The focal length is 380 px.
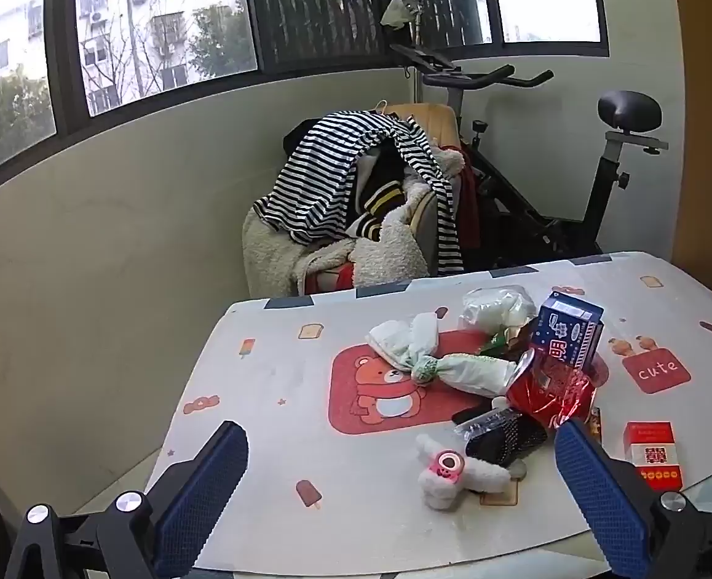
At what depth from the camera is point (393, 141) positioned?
938mm

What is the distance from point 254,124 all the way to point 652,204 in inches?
55.41

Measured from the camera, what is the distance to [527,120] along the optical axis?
4.173 ft

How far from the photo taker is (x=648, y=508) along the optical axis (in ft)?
0.179

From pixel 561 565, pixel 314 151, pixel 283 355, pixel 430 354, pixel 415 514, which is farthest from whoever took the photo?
pixel 314 151

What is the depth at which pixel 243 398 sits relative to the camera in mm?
524

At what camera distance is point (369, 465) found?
387 millimetres

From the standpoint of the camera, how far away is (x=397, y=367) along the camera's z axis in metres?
0.510

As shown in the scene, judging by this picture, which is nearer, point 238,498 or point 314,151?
point 238,498

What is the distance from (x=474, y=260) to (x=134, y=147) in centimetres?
113.5

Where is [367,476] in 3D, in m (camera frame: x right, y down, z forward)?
(0.009, 0.201, 0.375)

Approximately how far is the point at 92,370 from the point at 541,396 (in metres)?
1.157

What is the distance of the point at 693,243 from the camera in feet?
1.893

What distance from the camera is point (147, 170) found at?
0.936 m

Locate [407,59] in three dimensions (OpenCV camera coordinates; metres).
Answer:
(0.160, -0.822, 1.165)

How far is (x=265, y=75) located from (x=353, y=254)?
0.850m

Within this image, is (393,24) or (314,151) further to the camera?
(393,24)

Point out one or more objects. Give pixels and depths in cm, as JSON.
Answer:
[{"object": "small pink-white plush", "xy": [452, 474], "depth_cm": 31.7}, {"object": "can", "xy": [551, 394], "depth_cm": 36.3}]
